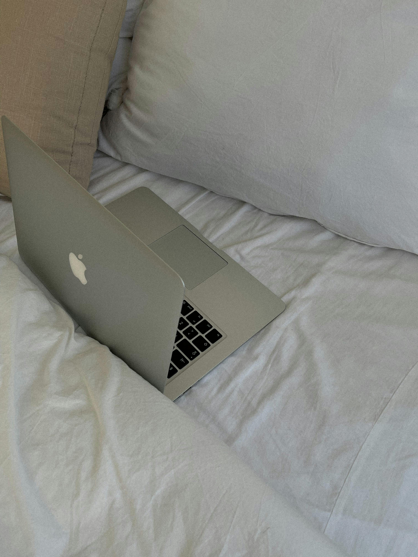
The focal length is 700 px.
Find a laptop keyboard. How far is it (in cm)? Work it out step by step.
Position in the image: (192, 338)
Edges: (169, 378), (202, 314)
Span in pixels = sqrt((202 - 169)^2 + (378 - 314)^2) = 72 px
True span: about 9.5 cm
Depth = focal length * true span / span in pixels = 700 * 9.5 / 72 = 92.4 cm
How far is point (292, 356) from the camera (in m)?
0.91
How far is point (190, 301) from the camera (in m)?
0.95
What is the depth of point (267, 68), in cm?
93.9
